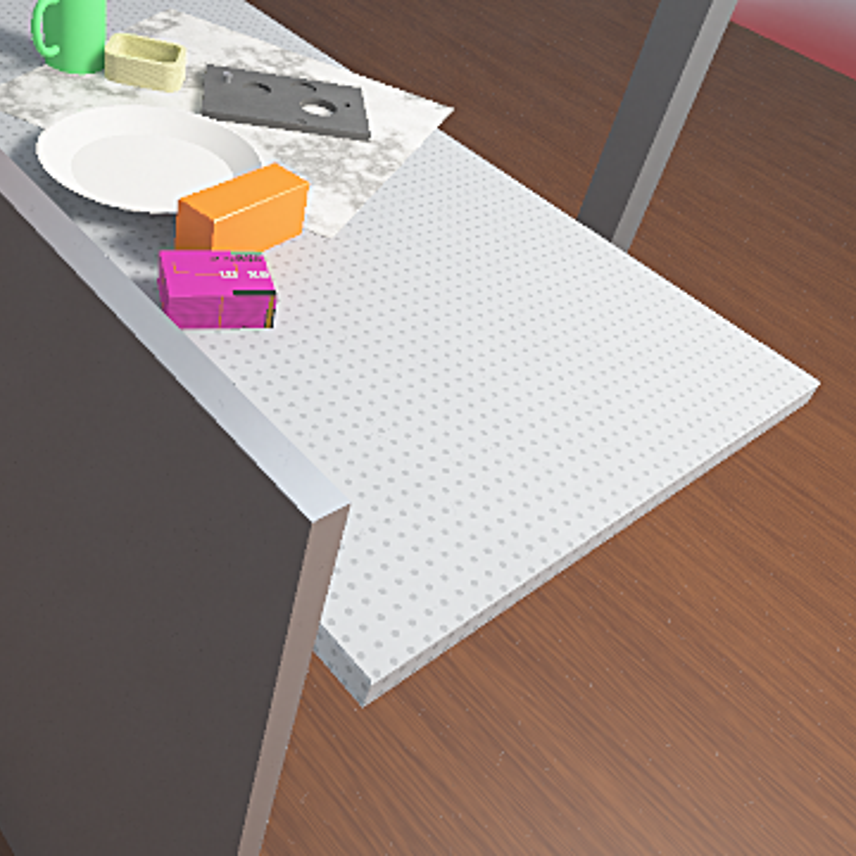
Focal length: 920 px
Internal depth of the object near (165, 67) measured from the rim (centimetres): 2.5
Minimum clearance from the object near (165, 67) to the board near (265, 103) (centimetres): 2.3
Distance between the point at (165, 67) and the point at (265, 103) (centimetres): 12.0
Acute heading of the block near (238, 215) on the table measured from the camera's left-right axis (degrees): 55
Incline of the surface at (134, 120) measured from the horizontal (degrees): 34
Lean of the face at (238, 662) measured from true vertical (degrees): 0
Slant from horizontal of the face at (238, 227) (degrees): 89
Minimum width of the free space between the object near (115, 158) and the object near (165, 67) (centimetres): 9.2
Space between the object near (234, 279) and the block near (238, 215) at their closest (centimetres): 0.9
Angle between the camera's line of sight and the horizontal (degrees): 40
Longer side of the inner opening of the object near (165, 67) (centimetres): 7.6
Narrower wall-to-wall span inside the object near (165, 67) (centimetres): 5.9
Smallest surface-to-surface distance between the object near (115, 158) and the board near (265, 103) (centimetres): 4.4
